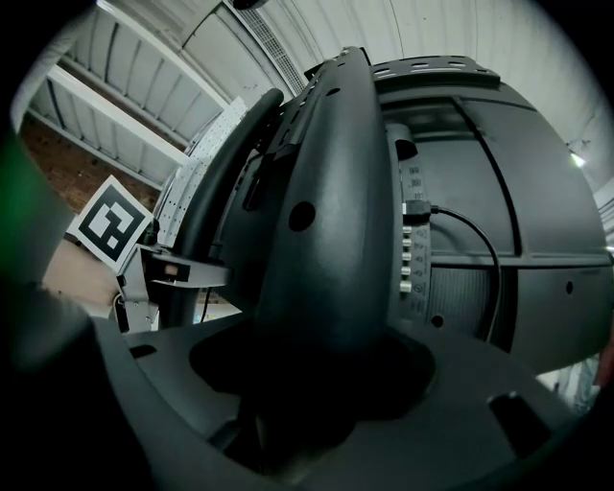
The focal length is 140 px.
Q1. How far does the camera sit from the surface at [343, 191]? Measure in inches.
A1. 3.5 in

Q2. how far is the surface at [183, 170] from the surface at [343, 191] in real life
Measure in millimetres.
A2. 768 mm

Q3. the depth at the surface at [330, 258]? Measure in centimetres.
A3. 8.1 cm

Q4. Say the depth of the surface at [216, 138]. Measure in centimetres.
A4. 59.7 cm

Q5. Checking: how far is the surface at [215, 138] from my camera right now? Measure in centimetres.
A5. 59.2 cm

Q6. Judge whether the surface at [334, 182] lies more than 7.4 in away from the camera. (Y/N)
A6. N

